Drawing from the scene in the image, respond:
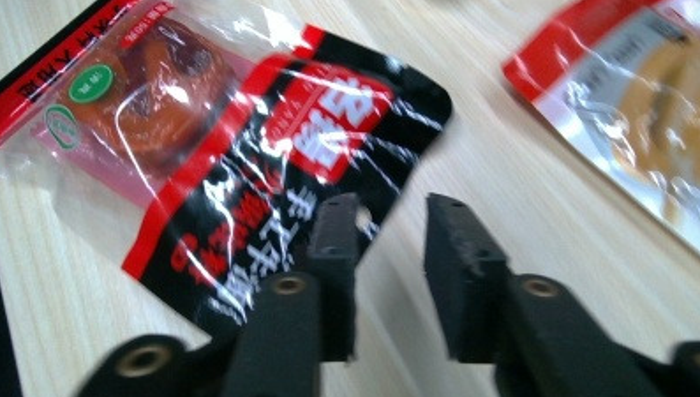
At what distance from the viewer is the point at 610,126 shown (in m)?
0.135

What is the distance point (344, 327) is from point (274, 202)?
66 mm

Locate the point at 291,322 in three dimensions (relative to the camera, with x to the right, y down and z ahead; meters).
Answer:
(-0.009, 0.019, 0.060)

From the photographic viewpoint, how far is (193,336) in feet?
0.416

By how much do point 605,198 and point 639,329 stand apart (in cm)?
4.5

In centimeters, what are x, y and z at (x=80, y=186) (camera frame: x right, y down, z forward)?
(-10.6, -0.5, 15.0)

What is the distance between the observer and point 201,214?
0.128 meters

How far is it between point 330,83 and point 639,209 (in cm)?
11.8

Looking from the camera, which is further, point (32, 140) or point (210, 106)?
point (32, 140)

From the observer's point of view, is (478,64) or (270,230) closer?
(270,230)

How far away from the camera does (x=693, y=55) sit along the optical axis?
0.439 ft

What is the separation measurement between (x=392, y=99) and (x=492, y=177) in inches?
1.86

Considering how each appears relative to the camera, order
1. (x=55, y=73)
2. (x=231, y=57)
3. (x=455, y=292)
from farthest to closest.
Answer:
(x=55, y=73), (x=231, y=57), (x=455, y=292)

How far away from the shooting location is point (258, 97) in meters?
0.134

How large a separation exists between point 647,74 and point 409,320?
120 millimetres

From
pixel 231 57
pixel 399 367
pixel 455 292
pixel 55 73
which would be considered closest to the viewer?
pixel 455 292

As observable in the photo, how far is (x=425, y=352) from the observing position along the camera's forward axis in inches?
4.79

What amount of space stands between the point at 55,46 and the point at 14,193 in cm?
7.1

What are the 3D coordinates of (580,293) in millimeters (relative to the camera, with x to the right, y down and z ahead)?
(76, 31, 125)

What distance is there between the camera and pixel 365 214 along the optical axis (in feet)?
0.451

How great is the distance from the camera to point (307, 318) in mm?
61

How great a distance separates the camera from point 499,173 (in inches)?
5.60

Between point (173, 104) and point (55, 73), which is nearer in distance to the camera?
point (173, 104)
